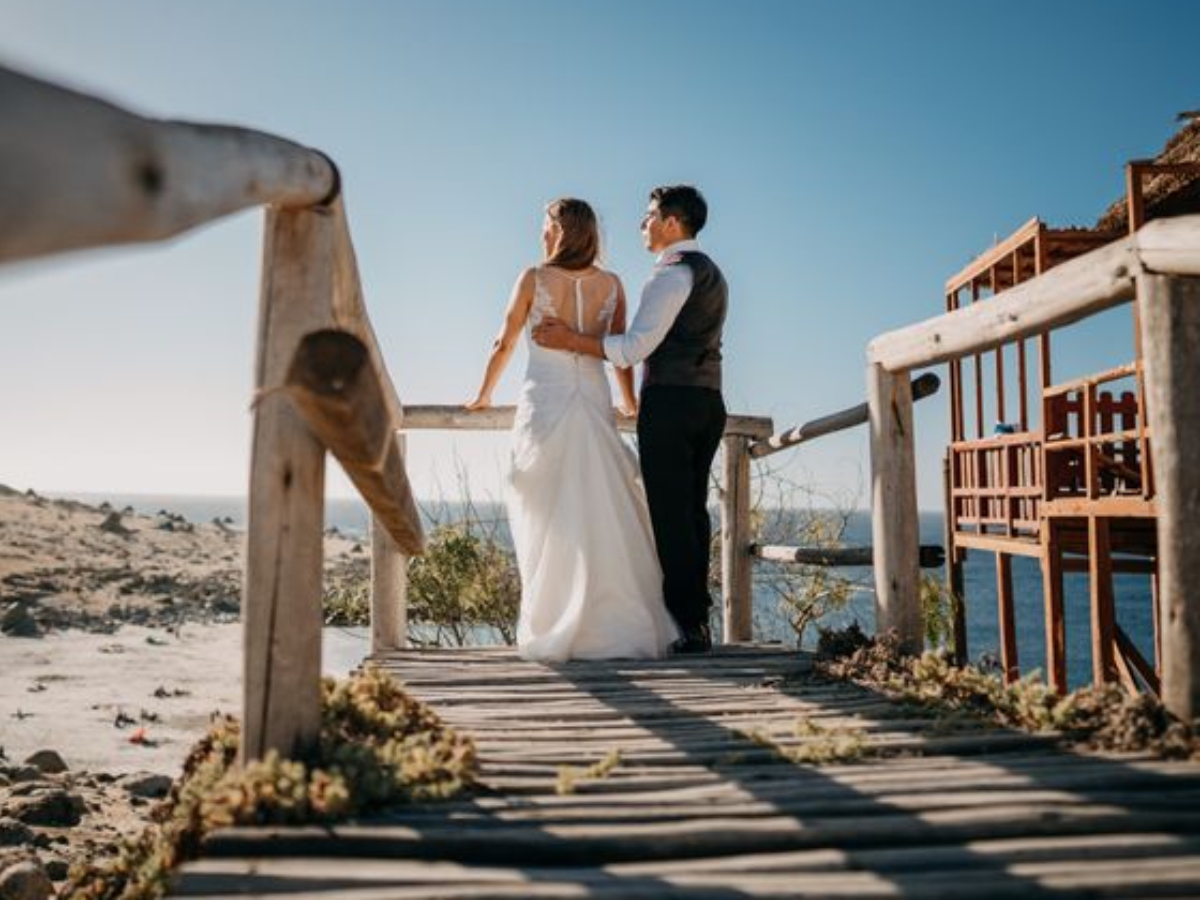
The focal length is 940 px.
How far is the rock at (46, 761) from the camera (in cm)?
803.9
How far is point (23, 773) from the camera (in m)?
7.633
